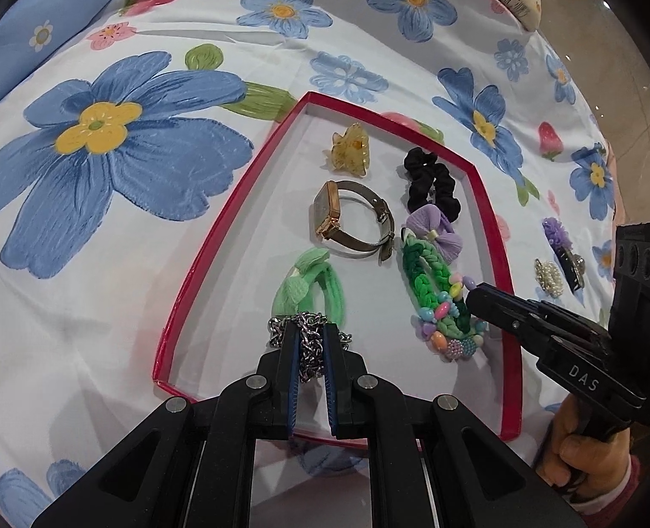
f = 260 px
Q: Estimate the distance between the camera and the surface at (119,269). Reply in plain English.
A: 4.2 inches or so.
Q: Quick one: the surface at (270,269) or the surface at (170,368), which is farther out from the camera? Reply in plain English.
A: That would be the surface at (270,269).
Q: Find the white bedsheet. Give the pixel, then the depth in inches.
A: (109,283), 3.9 inches
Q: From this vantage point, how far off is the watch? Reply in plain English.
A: Estimated at 7.3 inches.
